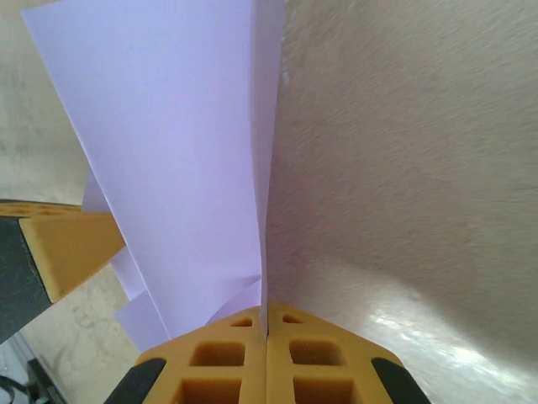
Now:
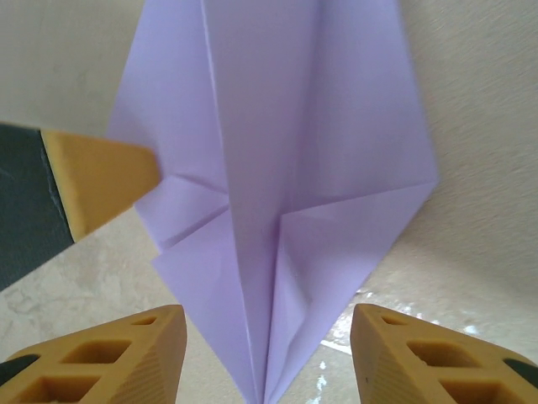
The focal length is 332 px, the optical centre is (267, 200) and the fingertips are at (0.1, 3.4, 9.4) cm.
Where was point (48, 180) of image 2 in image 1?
[27, 257]
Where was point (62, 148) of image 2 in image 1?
[37, 231]
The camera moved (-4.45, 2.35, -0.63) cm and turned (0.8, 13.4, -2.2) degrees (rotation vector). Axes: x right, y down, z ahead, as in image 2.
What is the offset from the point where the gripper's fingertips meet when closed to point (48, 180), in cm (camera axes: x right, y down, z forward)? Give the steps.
Same point in image 1: (27, 257)
Lens distortion: small
Without the rotation = (27, 257) rotated by (-0.8, -13.4, 2.2) degrees = (-122, 263)
Parallax in x = -122 − 48 = -170 px
Pixels from centre = -122 − 267 = -389 px
Depth = (focal length × move right − pixels from centre × move ahead) / parallax = (332 × (-4.45) − (-389) × (-0.63)) / (-170) = (-1477.4 − 245.07) / (-170) = -1722.47 / (-170) = 10.1 cm
Right of the camera = (x − centre x) × depth / focal length = (48 − 267) × 10.1 / 332 = -6.7 cm
Down from the camera = (y − centre y) × depth / focal length = (180 − 200) × 10.1 / 332 = -0.6 cm
From the fingertips = (right, down, depth) − fingertips = (-6.7, -0.6, 10.1) − (0.1, 3.4, 9.4) = (-6.8, -4.0, 0.7) cm
If I closed now, would that point be between the fingertips? no
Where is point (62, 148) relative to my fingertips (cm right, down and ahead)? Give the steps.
Same point in image 1: (37, 231)
Lens distortion: small
Without the rotation = (37, 231) rotated by (-0.8, -13.4, 2.2) degrees = (-105, 231)
Parallax in x = -105 − 62 = -167 px
Pixels from centre = -105 − 267 = -372 px
Depth = (focal length × move right − pixels from centre × move ahead) / parallax = (332 × (-4.45) − (-372) × (-0.63)) / (-167) = (-1477.4 − 234.36) / (-167) = -1711.76 / (-167) = 10.3 cm
Right of the camera = (x − centre x) × depth / focal length = (62 − 267) × 10.3 / 332 = -6.4 cm
Down from the camera = (y − centre y) × depth / focal length = (148 − 200) × 10.3 / 332 = -1.6 cm
From the fingertips = (right, down, depth) − fingertips = (-6.4, -1.6, 10.3) − (0.1, 3.4, 9.4) = (-6.5, -5.0, 0.9) cm
If I closed now, would that point be between the fingertips? no
